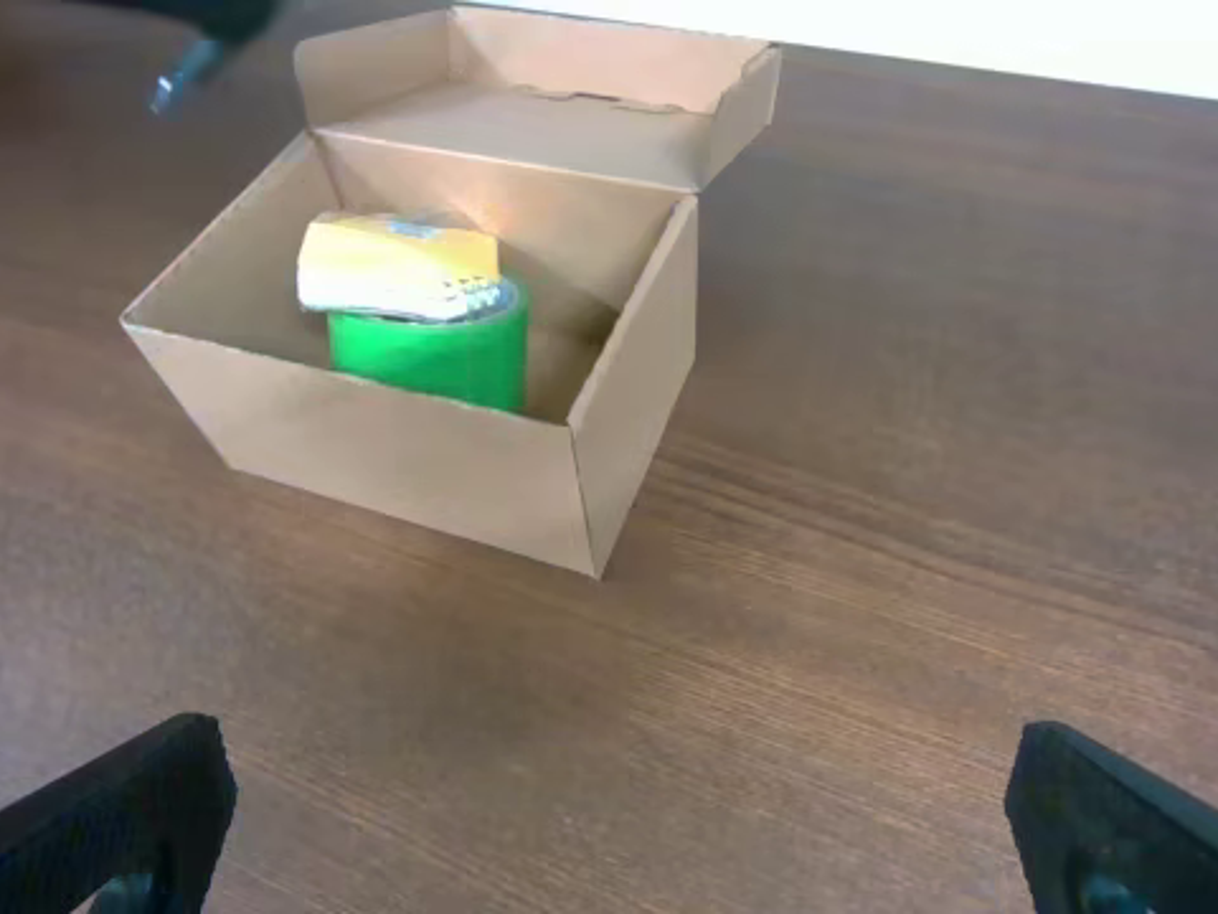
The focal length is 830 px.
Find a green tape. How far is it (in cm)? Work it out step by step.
Location: (452, 359)
Opposite edges: (331, 345), (526, 345)
Span in the image = 526 − 331 = 195 px
Actual span ≈ 8.3 cm
Distance from the camera = focal length × actual span / span in the image = 830 × 8.3 / 195 = 35.3 cm
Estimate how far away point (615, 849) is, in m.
0.283
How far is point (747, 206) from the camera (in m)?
0.495
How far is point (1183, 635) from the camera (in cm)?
31.7
